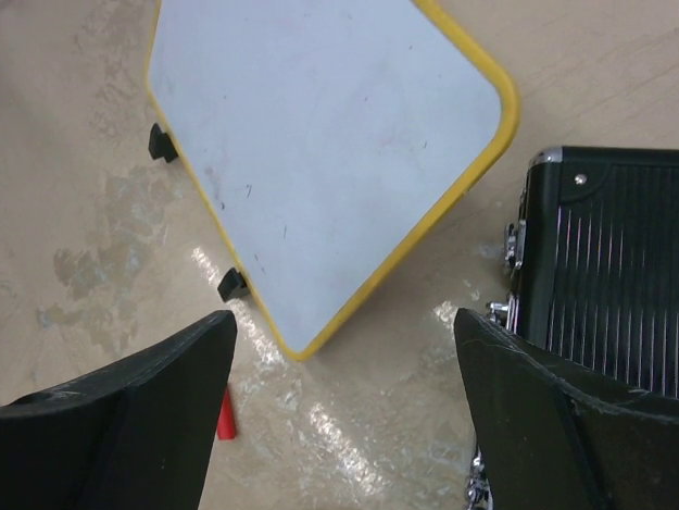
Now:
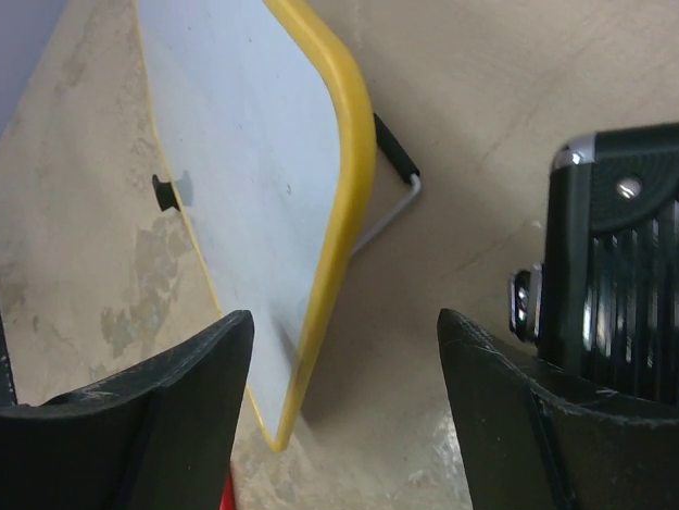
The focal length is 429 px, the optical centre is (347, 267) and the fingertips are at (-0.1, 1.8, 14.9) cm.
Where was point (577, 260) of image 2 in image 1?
[549, 217]
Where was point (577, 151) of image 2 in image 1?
[550, 155]
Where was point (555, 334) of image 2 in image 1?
[533, 264]
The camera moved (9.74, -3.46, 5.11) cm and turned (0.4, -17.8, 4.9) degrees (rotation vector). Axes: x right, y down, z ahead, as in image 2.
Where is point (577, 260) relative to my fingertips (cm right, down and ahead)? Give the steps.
In image 1: (549, 217)
Lens distortion: small
Without the rotation = (549, 217) rotated by (-0.4, 17.8, -4.9) degrees = (740, 181)
Disparity in x = 740 - 577 = 163 px
Pixels from centre = 740 - 347 = 393 px
Depth = (focal length × move right - pixels from centre × move ahead) / disparity = (429 × 9.74 - 393 × 5.11) / 163 = (4178.46 - 2008.23) / 163 = 2170.23 / 163 = 13.3 cm
Right of the camera = (x - centre x) × depth / focal length = (577 - 347) × 13.3 / 429 = 7.1 cm
Down from the camera = (y - centre y) × depth / focal length = (260 - 267) × 13.3 / 429 = -0.2 cm
Offset = (right, down, depth) - fingertips = (7.1, -0.2, 13.3) - (-0.1, 1.8, 14.9) = (7.2, -2.0, -1.6) cm
Would closing now pinch that exact spot? no
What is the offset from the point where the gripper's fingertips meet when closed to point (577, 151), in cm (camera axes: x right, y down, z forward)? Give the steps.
In image 1: (550, 155)
Lens distortion: small
Without the rotation = (550, 155) rotated by (-0.4, 17.8, -4.9) degrees = (734, 105)
Disparity in x = 734 - 577 = 157 px
Pixels from centre = 734 - 347 = 387 px
Depth = (focal length × move right - pixels from centre × move ahead) / disparity = (429 × 9.74 - 387 × 5.11) / 157 = (4178.46 - 1977.57) / 157 = 2200.89 / 157 = 14.0 cm
Right of the camera = (x - centre x) × depth / focal length = (577 - 347) × 14.0 / 429 = 7.5 cm
Down from the camera = (y - centre y) × depth / focal length = (151 - 267) × 14.0 / 429 = -3.8 cm
Offset = (right, down, depth) - fingertips = (7.5, -3.8, 14.0) - (-0.1, 1.8, 14.9) = (7.6, -5.6, -0.9) cm
Would closing now pinch that exact spot? no
